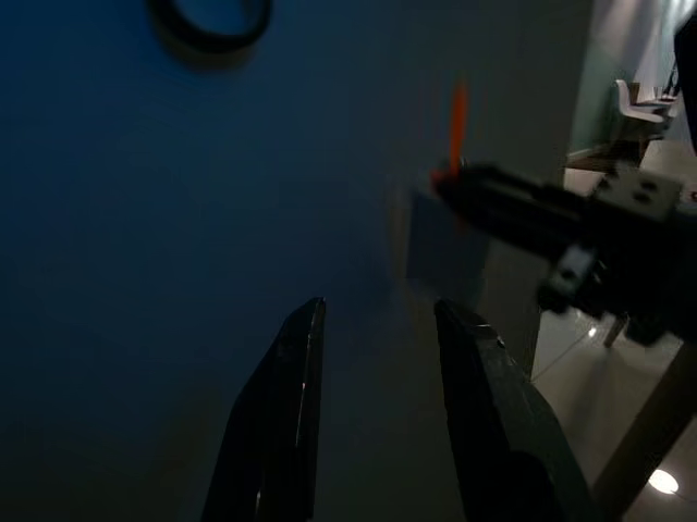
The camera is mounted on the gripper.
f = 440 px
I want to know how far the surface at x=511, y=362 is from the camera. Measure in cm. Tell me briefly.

Looking through the camera, the surface at x=511, y=362 is about 7.9 cm away.

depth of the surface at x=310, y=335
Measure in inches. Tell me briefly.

From the viewpoint of this photo, the surface at x=310, y=335 is 3.5 in away.

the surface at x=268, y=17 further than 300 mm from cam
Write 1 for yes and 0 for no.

0

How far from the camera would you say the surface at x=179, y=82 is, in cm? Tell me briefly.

The surface at x=179, y=82 lies at roughly 16.8 cm from the camera.

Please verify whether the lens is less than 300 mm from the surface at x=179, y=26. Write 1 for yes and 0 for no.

1

